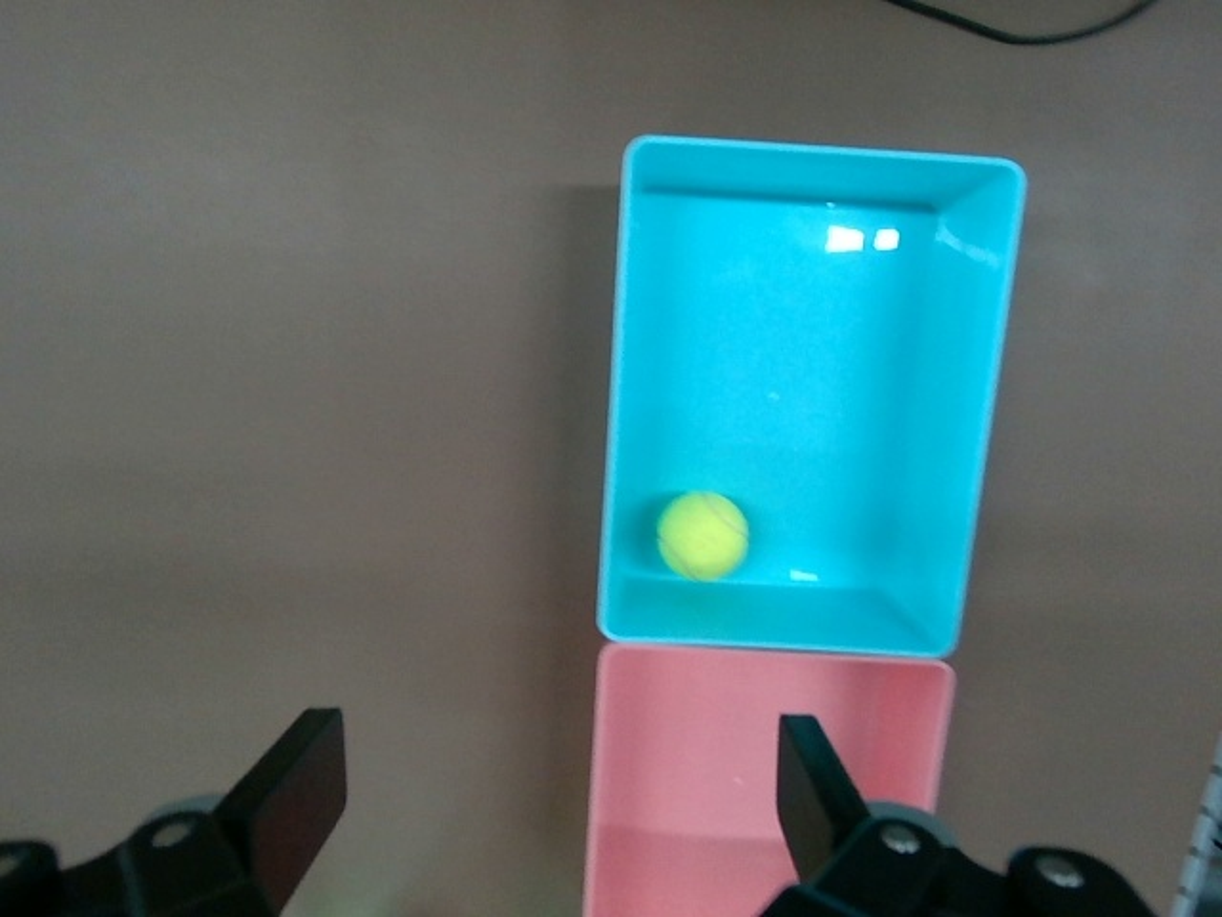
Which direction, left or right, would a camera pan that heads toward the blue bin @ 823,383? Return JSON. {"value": "right"}
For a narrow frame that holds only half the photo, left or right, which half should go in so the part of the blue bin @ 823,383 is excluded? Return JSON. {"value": "left"}
